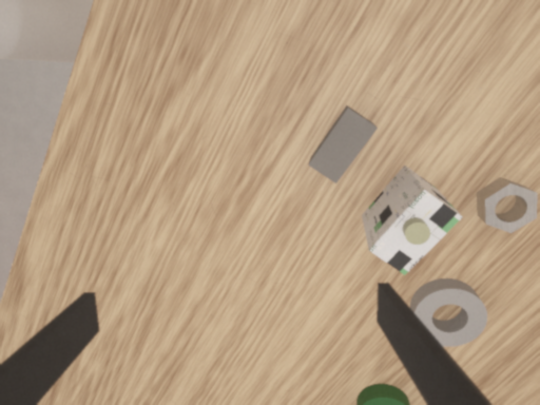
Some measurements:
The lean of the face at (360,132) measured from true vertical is 90 degrees.
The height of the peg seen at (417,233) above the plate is 1.0 cm.
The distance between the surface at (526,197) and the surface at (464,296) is 10.3 cm.
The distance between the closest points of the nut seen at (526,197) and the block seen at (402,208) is 3.5 cm.
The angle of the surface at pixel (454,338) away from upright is 89 degrees.
